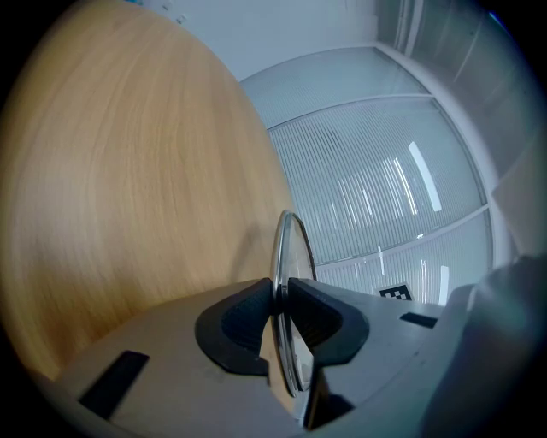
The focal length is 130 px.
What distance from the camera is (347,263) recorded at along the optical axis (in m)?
0.661

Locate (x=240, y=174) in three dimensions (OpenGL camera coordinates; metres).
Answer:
(-0.060, 0.076, -0.217)

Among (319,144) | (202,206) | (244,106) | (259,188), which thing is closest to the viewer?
(202,206)

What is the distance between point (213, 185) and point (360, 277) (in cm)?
83.9

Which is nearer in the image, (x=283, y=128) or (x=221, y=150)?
(x=221, y=150)

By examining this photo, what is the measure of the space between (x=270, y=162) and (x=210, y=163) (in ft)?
1.156

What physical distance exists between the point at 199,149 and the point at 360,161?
2.842ft

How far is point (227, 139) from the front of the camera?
19.8 cm

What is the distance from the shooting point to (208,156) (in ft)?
0.469

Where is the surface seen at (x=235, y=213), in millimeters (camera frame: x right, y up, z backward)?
(-54, 6, -175)

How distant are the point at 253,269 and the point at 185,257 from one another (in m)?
0.109

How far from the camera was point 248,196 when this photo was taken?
22.6cm

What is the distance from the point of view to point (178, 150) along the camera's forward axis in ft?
0.330

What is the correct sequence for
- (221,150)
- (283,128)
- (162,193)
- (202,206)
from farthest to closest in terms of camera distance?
(283,128), (221,150), (202,206), (162,193)

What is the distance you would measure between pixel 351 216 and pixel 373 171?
12.54 inches

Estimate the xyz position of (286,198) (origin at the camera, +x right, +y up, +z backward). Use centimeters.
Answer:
(5.7, 9.3, -59.5)

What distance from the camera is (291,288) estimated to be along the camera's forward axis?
0.305ft

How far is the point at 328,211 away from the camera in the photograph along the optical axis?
72.6 cm

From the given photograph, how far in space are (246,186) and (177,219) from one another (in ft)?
0.496

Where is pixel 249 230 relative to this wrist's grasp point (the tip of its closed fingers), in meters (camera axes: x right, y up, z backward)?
(-0.047, 0.033, -0.092)

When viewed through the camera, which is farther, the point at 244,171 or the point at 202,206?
the point at 244,171

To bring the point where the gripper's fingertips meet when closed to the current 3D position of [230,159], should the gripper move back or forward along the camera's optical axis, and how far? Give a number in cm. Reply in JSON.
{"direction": "forward", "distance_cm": 8.3}

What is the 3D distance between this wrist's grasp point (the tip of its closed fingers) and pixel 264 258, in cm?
11.9

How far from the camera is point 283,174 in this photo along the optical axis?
68.7 centimetres

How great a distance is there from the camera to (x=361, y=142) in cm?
67.3

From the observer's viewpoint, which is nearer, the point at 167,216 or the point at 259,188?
the point at 167,216

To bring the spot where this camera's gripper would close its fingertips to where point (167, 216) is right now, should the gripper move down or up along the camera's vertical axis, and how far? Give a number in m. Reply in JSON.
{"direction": "up", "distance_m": 0.054}
